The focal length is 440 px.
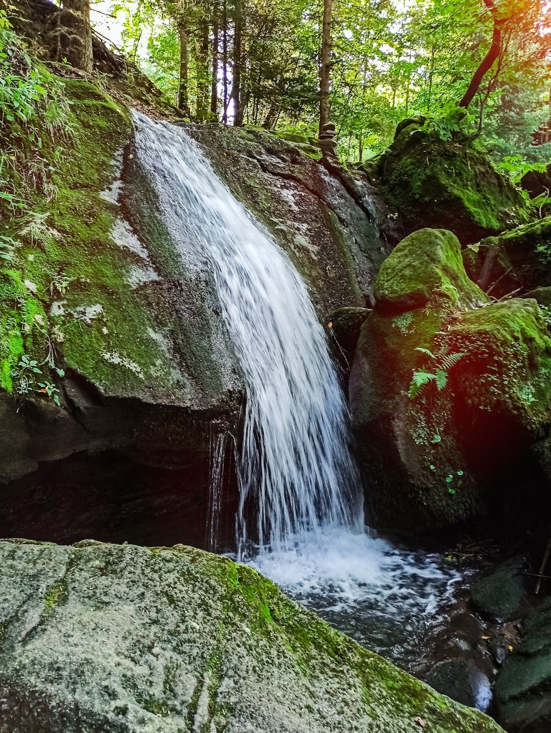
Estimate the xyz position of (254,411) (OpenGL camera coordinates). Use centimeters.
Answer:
(-21, -46, -450)

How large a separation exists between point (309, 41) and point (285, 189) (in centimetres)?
513

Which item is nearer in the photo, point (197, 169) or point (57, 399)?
point (57, 399)

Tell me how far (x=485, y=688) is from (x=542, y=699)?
1.95 feet

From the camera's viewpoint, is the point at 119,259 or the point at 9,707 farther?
the point at 119,259

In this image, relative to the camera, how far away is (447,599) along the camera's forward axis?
12.6 feet

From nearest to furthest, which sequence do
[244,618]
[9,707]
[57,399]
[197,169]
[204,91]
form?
[9,707]
[244,618]
[57,399]
[197,169]
[204,91]

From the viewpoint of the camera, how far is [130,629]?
1546 millimetres

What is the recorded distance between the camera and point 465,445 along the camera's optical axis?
4.58 metres

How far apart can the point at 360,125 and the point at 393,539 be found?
10.2 meters

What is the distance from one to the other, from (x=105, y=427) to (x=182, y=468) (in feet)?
2.91

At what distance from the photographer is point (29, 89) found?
158 inches

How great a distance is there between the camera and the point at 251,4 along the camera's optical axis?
33.5 feet

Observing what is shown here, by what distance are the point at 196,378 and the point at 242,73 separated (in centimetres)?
956

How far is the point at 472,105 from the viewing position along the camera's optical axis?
10548mm

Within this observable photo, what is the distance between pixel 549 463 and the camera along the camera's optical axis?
419 centimetres

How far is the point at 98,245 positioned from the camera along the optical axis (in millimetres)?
4229

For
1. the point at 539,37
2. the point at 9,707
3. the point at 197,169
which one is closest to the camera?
the point at 9,707

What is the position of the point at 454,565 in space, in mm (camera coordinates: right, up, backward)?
(1761, -1959, -4301)

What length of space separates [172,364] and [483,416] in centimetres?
321

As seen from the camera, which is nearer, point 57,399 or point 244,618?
point 244,618

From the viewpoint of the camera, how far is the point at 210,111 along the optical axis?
1171cm

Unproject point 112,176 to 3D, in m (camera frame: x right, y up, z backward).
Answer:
(-1.88, 2.20, -5.01)
